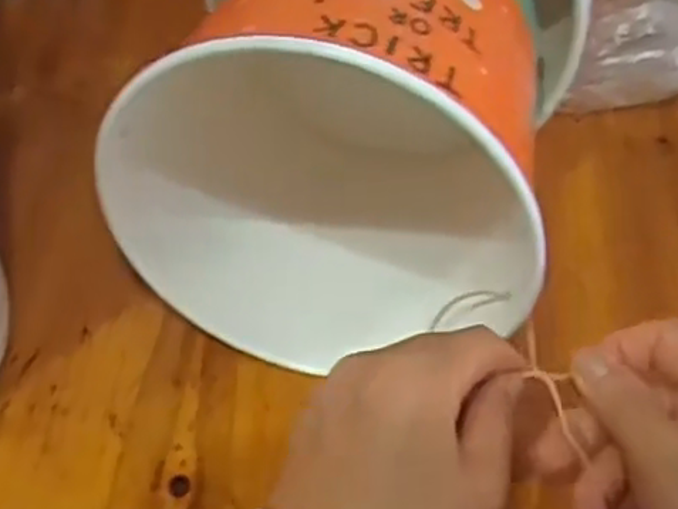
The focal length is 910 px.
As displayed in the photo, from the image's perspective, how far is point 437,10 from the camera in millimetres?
316

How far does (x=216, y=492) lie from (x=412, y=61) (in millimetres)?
183

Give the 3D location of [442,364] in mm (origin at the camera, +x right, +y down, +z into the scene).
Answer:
(34, 36, 298)

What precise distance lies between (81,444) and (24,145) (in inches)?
6.88

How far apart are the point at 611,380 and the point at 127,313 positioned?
20.9 centimetres

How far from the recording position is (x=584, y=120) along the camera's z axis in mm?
514

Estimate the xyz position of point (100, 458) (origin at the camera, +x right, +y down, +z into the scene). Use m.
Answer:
(-0.097, 0.083, 0.360)

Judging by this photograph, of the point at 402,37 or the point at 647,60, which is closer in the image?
the point at 402,37

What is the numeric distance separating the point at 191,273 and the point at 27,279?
0.088 m

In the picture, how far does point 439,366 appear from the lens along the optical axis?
0.297 m

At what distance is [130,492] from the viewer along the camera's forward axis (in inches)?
13.86

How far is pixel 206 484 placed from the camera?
35.7cm

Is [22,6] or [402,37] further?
[22,6]

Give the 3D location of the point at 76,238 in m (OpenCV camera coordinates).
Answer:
(-0.125, -0.007, 0.431)

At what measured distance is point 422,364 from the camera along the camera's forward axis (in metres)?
0.295

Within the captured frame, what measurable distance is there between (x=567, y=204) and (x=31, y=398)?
0.277 m

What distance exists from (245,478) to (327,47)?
174 millimetres

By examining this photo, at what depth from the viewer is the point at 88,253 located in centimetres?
42.6

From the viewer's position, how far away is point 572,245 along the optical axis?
0.458 m

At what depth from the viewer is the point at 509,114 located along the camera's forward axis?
0.325 metres
